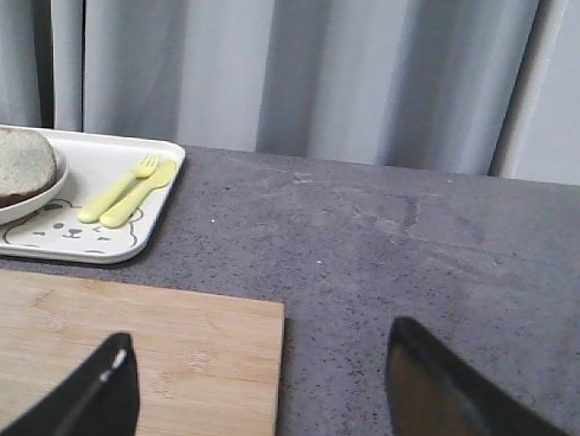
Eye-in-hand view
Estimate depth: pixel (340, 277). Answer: Roughly 20.0 inches.
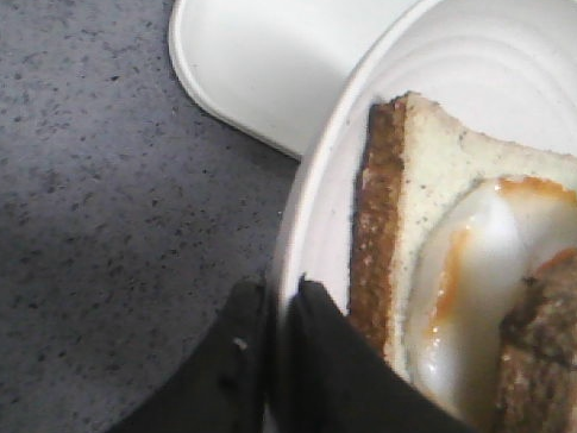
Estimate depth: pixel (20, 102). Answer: Roughly 8.2 inches.
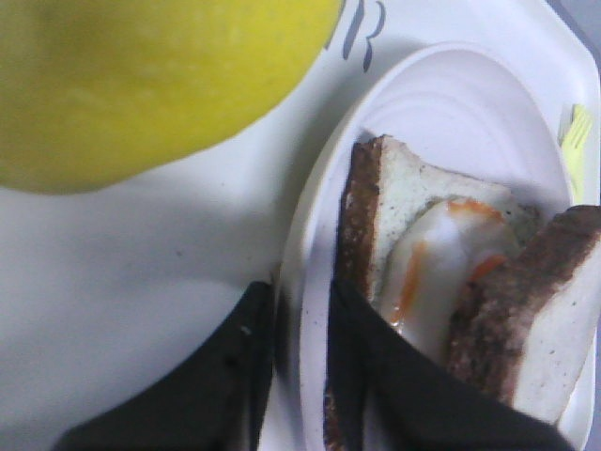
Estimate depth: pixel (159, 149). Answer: Roughly 2.9 inches.
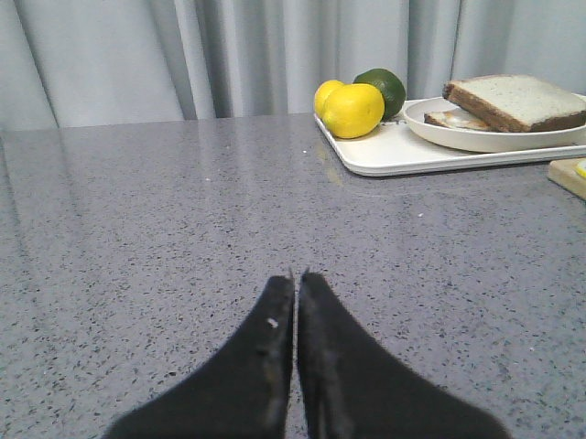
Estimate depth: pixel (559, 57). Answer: Roughly 28.4 inches.
